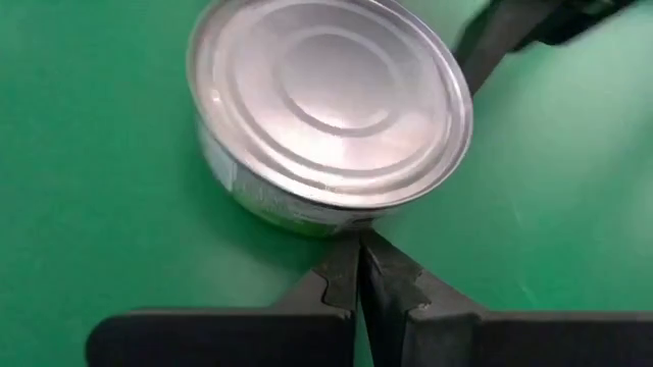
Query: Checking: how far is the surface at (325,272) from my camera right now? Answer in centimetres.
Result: 7.2
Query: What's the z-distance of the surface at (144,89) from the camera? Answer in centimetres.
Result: 11.8
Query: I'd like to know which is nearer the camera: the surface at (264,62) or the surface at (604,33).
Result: surface at (264,62)
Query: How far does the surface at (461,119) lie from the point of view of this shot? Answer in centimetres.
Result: 10.4
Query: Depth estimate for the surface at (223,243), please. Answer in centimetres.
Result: 10.3
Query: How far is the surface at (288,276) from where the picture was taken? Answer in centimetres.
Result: 10.4
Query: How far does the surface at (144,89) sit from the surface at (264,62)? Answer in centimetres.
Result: 5.4
